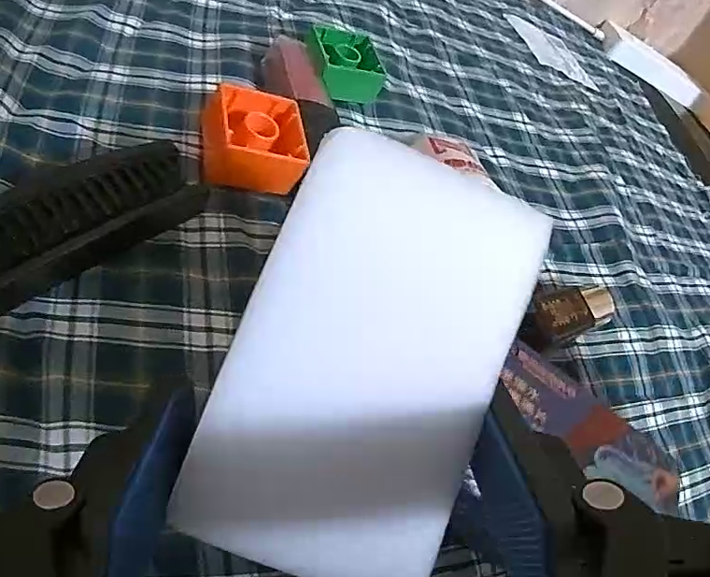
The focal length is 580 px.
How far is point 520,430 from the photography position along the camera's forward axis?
0.326 feet

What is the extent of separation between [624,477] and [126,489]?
0.492 feet

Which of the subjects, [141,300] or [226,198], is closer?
[141,300]

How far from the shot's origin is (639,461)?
17.1 cm

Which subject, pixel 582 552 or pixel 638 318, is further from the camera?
pixel 638 318

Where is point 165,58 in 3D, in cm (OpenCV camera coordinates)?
(-8.1, -9.8, 22.3)

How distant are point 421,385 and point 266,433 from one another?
2.9 cm

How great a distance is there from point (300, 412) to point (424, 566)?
0.041 meters

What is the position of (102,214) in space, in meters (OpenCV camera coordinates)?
(-0.071, -0.020, 0.150)

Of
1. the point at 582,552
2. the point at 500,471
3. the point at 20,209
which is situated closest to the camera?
the point at 582,552

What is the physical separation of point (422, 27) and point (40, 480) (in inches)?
13.74

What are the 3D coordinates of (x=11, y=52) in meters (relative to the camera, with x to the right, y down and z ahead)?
(-0.133, -0.089, 0.180)

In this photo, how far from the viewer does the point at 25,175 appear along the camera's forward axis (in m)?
0.159

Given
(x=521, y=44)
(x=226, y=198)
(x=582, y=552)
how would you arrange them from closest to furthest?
(x=582, y=552), (x=226, y=198), (x=521, y=44)

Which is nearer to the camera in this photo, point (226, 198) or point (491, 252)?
point (491, 252)

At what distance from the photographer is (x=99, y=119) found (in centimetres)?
18.8

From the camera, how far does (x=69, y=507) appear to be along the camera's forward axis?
7.3 cm

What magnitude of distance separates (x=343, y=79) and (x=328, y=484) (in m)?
0.192

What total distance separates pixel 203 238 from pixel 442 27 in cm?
27.0

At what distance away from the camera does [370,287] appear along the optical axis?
103mm

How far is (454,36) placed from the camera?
14.50 inches

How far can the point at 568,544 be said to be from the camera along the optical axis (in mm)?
72

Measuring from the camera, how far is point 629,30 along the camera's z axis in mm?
552
